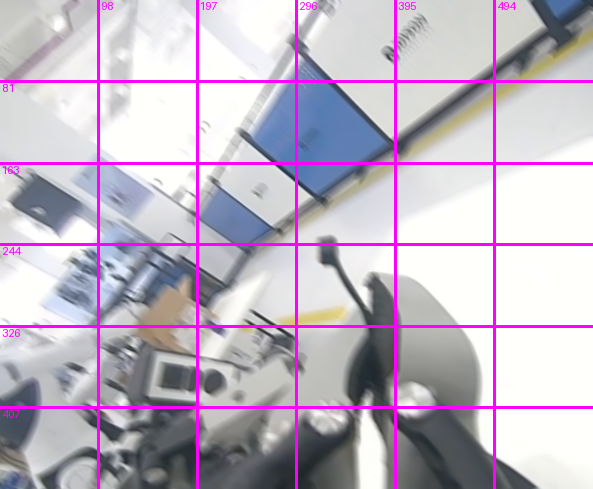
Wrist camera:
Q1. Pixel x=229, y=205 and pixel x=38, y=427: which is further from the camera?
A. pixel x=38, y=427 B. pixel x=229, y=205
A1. B. pixel x=229, y=205

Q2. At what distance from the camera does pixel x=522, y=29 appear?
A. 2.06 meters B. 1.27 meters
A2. A. 2.06 meters

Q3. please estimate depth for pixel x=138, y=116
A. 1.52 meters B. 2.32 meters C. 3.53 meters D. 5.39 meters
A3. D. 5.39 meters

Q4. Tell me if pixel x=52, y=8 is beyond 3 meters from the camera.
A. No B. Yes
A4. B. Yes

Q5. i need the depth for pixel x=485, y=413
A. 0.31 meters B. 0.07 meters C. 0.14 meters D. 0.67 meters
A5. A. 0.31 meters

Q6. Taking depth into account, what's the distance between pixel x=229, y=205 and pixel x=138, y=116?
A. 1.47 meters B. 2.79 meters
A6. A. 1.47 meters

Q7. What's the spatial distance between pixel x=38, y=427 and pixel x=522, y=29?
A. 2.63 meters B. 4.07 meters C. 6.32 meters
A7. A. 2.63 meters

